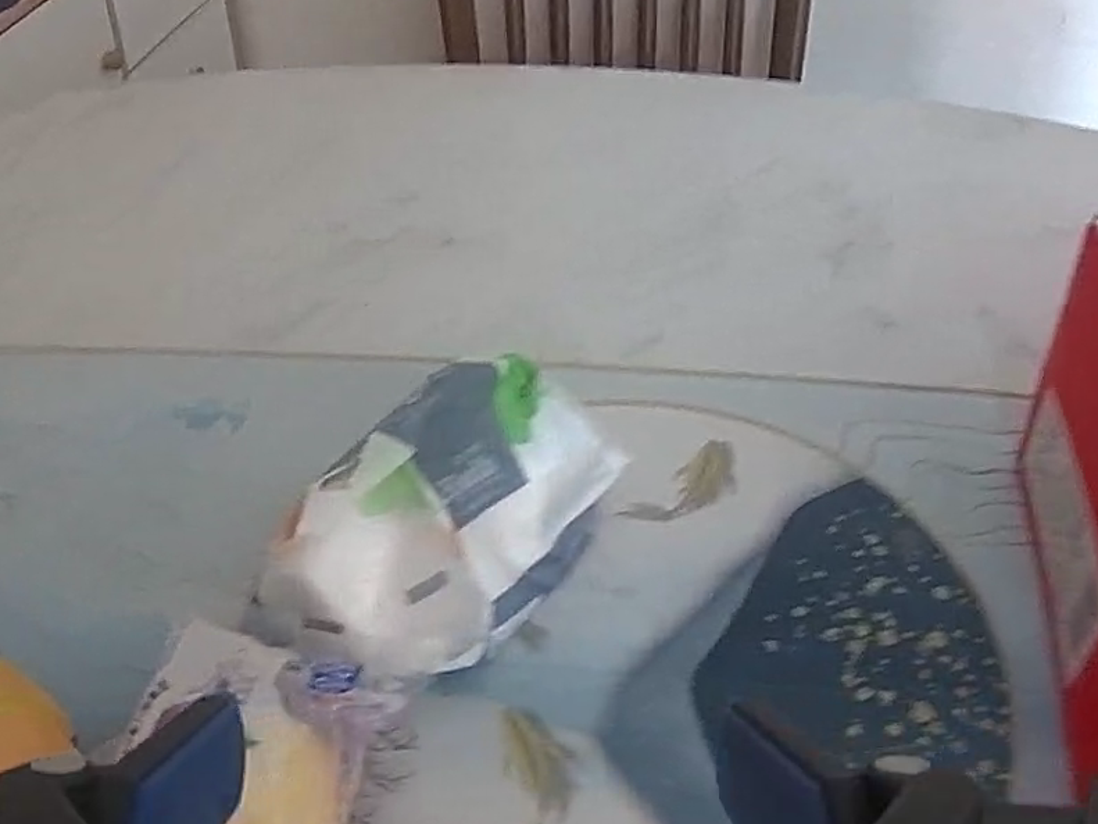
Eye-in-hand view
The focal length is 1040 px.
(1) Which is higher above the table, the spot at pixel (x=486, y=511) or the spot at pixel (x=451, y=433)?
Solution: the spot at pixel (x=451, y=433)
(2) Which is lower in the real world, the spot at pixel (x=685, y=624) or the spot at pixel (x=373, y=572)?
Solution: the spot at pixel (x=685, y=624)
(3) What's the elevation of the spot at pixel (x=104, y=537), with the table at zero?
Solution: 0.000 m
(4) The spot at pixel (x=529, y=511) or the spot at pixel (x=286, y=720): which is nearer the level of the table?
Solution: the spot at pixel (x=529, y=511)
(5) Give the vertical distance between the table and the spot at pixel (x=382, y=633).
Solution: 0.023 m
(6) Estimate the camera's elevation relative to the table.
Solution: 0.263 m
